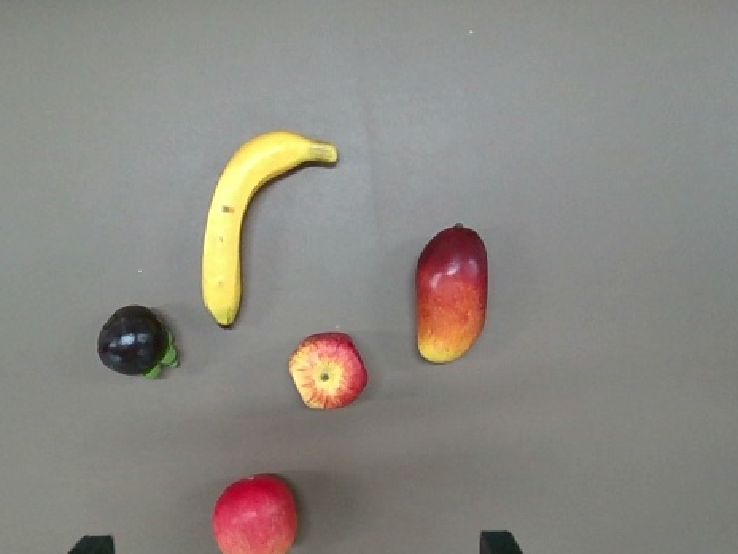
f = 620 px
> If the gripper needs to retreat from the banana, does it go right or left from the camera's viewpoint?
right
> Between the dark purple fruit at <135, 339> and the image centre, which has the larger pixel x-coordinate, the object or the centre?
the centre
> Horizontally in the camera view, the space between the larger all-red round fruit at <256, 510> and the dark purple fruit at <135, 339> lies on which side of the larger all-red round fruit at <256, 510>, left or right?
left
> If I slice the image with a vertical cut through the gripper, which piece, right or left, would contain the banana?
left
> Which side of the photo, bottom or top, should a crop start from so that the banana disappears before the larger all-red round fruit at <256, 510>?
top
